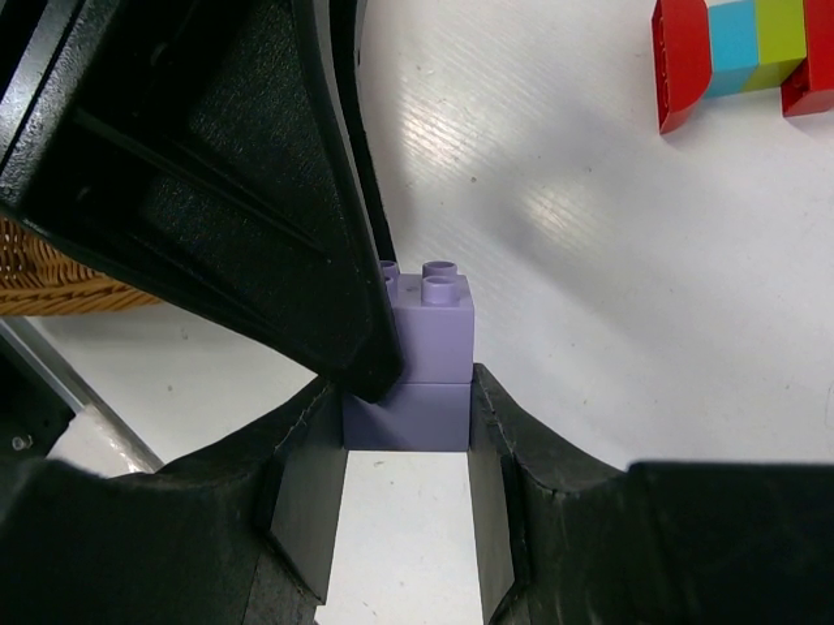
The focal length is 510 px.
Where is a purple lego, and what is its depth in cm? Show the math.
Location: (424, 413)
Edges: (405, 449), (412, 275)
Apparent span = √((412 - 405)² + (449 - 275)²) = 174 px
True span ≈ 4.6 cm
Distance = focal length · true span / apparent span = 510 · 4.6 / 174 = 13.5 cm
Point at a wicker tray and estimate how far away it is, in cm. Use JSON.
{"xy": [35, 293], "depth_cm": 31.4}
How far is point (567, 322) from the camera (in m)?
0.28
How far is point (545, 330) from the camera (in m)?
0.28
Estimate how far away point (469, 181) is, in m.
0.30
